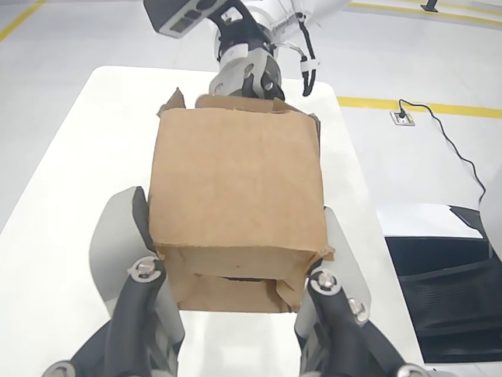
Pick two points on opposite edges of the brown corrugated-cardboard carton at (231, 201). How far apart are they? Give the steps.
Physical span ≈ 6.7 cm
Edges: (149, 199), (323, 204)
Apparent span = √((323 - 149)² + (204 - 199)²) = 174 px
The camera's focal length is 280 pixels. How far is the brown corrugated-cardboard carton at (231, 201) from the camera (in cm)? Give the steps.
Depth = focal length · physical span / apparent span = 280 · 6.7 / 174 = 10.8 cm
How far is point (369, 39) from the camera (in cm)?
220.9
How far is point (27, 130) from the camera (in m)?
1.44
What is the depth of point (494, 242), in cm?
43.1
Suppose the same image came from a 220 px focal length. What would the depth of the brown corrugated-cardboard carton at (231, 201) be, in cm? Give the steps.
Depth = focal length · physical span / apparent span = 220 · 6.7 / 174 = 8.5 cm
